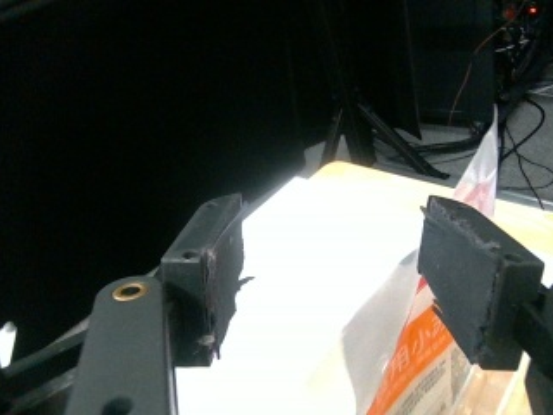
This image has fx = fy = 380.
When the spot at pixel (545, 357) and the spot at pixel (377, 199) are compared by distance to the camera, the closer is the spot at pixel (545, 357).
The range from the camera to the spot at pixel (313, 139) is 1.56m.
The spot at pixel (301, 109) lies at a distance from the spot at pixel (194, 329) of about 1.45m.
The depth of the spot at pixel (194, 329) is 0.08m.
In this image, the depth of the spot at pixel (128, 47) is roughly 0.99m.
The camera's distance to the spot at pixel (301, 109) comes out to 1.46m.
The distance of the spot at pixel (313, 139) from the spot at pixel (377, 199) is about 1.11m.
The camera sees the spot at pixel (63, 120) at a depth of 0.95m.
